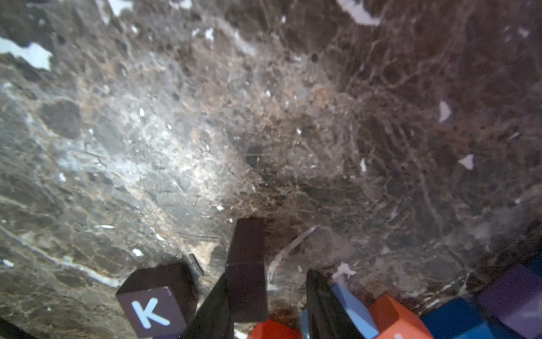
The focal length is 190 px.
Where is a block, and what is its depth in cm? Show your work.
Pixel: (245, 263)
Opposite edges: (225, 271), (264, 269)
Span in the image = √((264 - 225)² + (271 - 269)²) = 39 px
Real span ≈ 1.5 cm
Depth = focal length · real span / span in the image = 190 · 1.5 / 39 = 7.3 cm
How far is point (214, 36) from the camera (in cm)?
7.6
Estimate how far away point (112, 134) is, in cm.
8.6
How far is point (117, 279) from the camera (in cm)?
10.9
